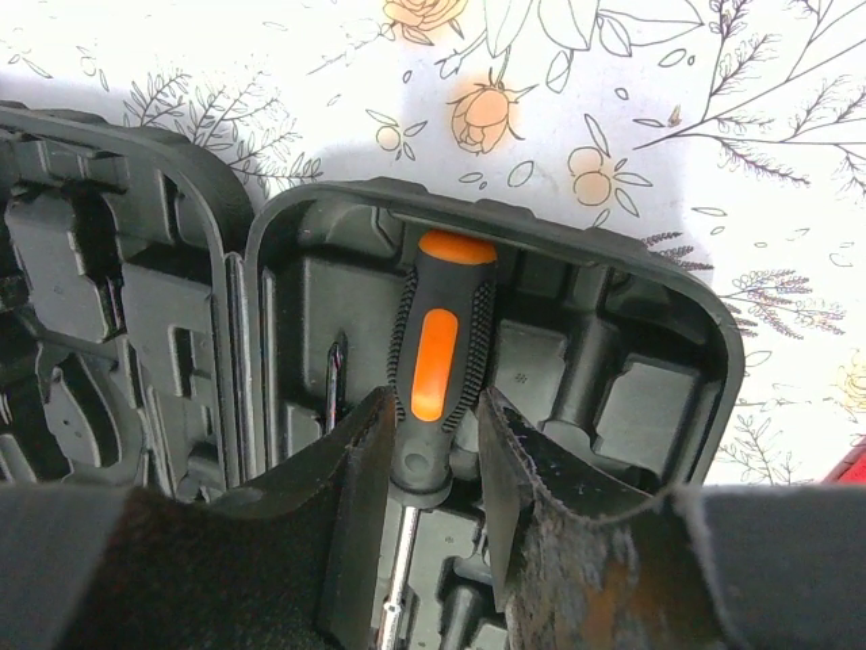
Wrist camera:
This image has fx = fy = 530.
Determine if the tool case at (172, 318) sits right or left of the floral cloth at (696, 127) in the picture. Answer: left
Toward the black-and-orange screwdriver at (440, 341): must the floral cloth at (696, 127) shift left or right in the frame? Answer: left
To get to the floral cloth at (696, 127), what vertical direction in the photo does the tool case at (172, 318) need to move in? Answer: up
